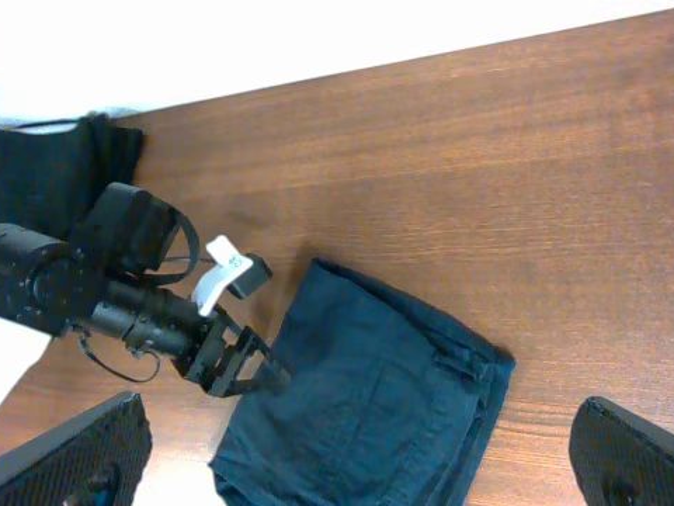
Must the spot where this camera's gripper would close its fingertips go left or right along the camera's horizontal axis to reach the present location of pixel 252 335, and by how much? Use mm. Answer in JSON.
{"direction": "left", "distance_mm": 83}

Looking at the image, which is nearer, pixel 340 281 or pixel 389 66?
pixel 340 281

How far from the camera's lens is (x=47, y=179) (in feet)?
2.315

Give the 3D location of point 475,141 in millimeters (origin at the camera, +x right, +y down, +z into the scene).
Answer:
(155, -125, 501)

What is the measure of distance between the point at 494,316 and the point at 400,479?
0.619 feet

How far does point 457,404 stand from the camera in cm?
44.7

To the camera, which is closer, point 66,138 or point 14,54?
point 14,54

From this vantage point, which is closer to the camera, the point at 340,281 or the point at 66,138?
the point at 340,281

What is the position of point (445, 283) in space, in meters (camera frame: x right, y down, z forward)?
(0.117, 0.032, 0.484)

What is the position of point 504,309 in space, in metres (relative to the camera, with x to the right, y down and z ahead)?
(0.171, 0.058, 0.455)

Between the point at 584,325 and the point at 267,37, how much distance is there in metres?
0.468

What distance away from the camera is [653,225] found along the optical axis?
0.416m

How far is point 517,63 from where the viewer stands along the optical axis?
49.9 cm

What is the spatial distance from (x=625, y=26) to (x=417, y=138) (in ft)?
0.803

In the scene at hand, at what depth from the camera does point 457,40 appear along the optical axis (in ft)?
1.697

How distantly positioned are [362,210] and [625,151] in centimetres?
28.1

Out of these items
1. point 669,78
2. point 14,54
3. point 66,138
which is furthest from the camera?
point 66,138

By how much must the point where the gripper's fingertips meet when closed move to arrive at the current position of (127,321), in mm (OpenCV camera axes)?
(-179, 22, 292)

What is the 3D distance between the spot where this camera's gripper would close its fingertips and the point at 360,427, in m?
0.414

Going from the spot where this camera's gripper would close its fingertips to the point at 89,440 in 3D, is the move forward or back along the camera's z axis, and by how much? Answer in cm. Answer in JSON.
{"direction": "back", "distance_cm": 1.8}

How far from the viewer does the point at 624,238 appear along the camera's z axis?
1.391 ft

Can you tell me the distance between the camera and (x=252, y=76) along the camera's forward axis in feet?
2.022

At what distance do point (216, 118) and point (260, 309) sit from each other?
0.942 ft

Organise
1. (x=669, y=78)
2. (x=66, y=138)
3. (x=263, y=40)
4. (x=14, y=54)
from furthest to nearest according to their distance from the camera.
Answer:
(x=66, y=138), (x=14, y=54), (x=263, y=40), (x=669, y=78)

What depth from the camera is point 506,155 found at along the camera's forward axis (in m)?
0.485

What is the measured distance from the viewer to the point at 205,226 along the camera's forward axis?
0.627 meters

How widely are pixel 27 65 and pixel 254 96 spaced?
30.0 cm
